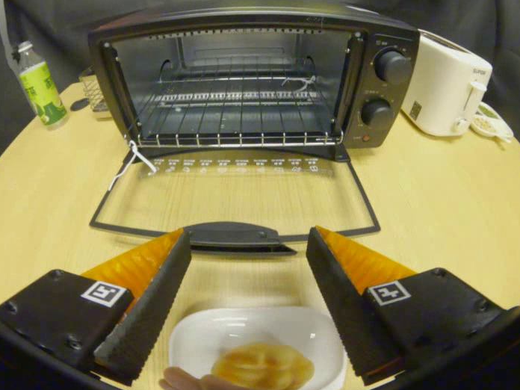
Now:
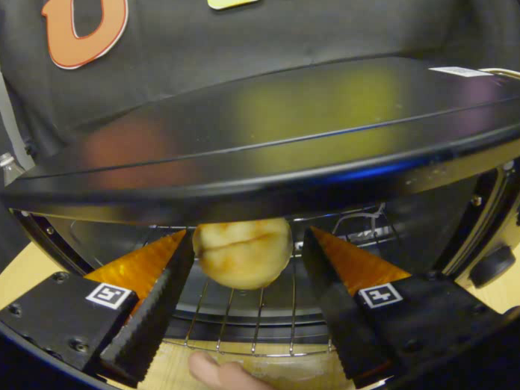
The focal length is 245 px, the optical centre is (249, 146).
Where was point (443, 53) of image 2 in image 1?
[393, 14]
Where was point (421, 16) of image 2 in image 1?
out of view
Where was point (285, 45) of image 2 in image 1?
out of view
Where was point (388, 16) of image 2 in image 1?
out of view
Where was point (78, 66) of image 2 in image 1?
out of view
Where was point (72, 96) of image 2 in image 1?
[76, 4]
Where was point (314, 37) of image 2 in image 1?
out of view
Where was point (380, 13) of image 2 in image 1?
out of view
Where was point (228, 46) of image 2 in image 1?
out of view
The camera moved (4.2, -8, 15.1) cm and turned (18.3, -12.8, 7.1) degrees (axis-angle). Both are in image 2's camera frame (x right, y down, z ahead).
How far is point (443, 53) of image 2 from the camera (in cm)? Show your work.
Match in image 1: (393, 14)
Lens distortion: too large to triangulate
Depth by eye ≈ 36.2 cm
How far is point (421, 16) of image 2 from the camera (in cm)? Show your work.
Match in image 1: out of view, so can't triangulate
Depth by eye ≈ 34.4 cm
